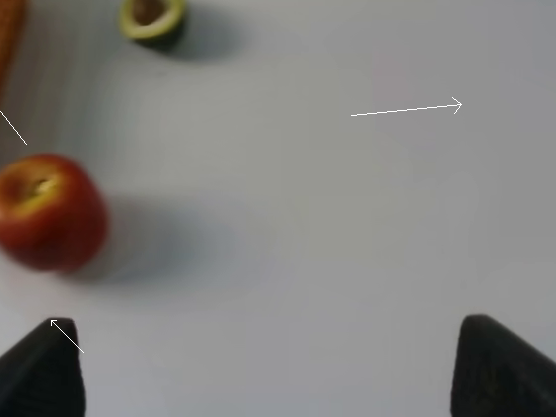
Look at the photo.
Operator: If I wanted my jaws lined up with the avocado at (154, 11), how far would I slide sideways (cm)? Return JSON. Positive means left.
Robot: {"left_cm": 7.7}
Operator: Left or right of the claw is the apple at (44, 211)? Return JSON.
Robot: {"value": "left"}
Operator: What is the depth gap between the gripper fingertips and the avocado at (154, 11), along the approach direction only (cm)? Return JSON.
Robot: {"value_cm": 35.9}
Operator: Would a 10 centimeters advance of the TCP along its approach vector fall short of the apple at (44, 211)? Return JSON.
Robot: {"value": true}
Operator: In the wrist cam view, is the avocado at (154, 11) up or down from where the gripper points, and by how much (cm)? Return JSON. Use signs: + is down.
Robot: {"down_cm": -4.7}
